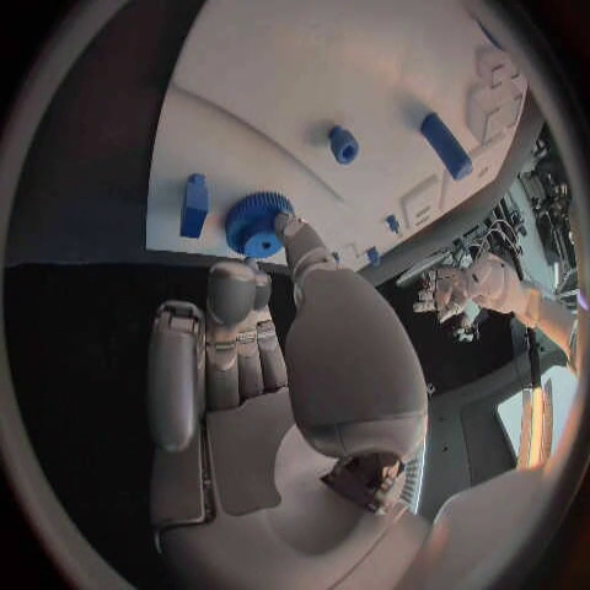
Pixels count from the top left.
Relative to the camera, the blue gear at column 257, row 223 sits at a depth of 12.0 cm.
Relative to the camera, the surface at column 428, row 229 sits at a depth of 27.4 cm.
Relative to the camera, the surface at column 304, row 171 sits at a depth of 10.8 cm.
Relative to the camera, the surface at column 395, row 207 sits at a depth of 17.5 cm.
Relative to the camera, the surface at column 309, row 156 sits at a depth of 8.4 cm.
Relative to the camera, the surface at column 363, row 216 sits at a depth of 18.0 cm.
